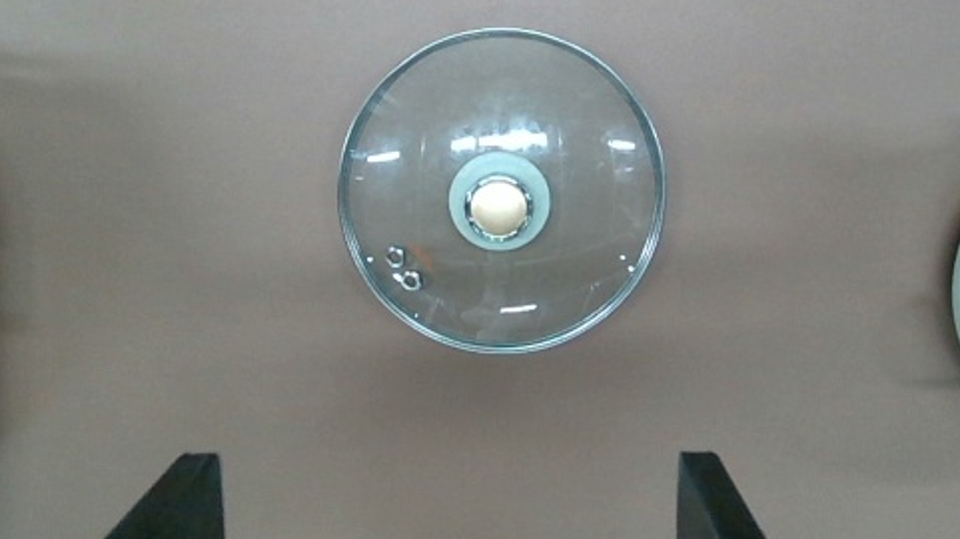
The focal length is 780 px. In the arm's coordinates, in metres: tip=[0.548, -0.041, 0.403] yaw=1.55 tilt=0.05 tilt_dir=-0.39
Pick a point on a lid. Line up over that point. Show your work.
Lid: at (501, 168)
Going straight down, the gripper lands at: (495, 200)
Gap right in the image: about 0.004 m
Gap up in the image: about 0.018 m
Image right, in the arm's axes = (cos(yaw), sin(yaw)) = (cos(1.55), sin(1.55)) = (0.021, 1.000)
Image up, in the arm's axes = (-sin(yaw), cos(yaw)) = (-1.000, 0.021)
Move = gap right * image right + gap up * image up = 0.004 * (0.021, 1.000) + 0.018 * (-1.000, 0.021) = (-0.018, 0.004) m
New position = tip + move = (0.548, -0.041) + (-0.018, 0.004) = (0.530, -0.037) m
Distance to move = sqrt((-0.018)^2 + 0.004^2) = 0.018 m
Lined up already (within 0.02 m)? 0.018 < 0.02, so yes
